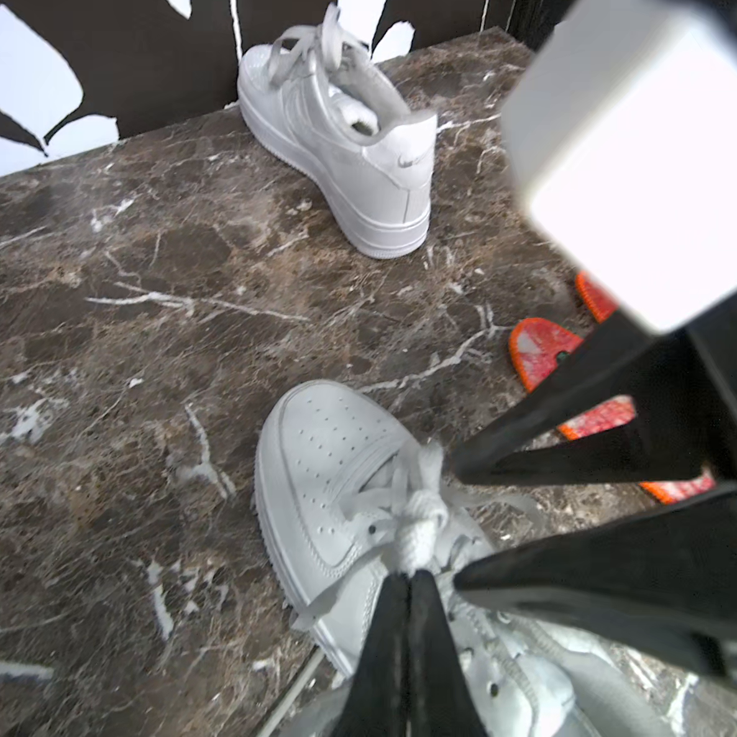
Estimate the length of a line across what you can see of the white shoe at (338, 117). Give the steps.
Physical span ≈ 18.9 cm
Opposite edges: (273, 45), (428, 217)
Span in the image = √((428 − 273)² + (217 − 45)²) = 232 px
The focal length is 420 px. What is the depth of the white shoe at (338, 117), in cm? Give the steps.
Distance from the camera = focal length × physical span / span in the image = 420 × 18.9 / 232 = 34.2 cm
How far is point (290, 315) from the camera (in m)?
0.338
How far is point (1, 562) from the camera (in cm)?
23.4
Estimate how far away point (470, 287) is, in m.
0.376
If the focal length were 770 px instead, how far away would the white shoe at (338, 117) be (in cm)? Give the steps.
Distance from the camera = focal length × physical span / span in the image = 770 × 18.9 / 232 = 62.7 cm
